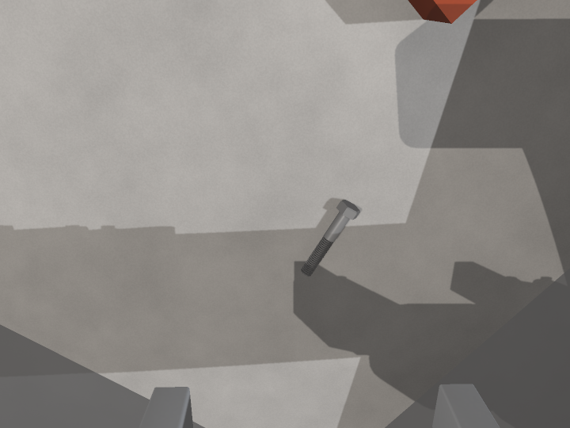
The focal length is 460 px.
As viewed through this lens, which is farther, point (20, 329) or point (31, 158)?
point (20, 329)

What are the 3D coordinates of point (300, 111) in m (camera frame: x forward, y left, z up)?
(0.197, -0.007, 0.044)

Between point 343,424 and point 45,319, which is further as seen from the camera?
point 343,424

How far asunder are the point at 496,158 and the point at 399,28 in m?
0.073

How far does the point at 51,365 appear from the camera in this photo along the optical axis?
0.848 ft

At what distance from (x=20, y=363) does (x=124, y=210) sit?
0.389 feet

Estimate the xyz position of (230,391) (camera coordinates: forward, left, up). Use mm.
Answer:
(265, 31, -101)

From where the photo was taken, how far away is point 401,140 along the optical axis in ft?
0.665

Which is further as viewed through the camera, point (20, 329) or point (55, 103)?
point (20, 329)

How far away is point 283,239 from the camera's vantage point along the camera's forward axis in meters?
0.223

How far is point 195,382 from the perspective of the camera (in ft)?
0.860

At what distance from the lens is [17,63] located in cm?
19.0

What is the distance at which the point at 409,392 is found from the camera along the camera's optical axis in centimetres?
26.4

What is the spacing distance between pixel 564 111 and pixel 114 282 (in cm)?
22.2

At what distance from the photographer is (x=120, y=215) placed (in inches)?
8.60

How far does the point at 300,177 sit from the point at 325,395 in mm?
134

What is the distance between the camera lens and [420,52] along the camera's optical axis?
187 mm

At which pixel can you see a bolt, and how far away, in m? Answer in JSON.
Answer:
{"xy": [330, 235], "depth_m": 0.214}
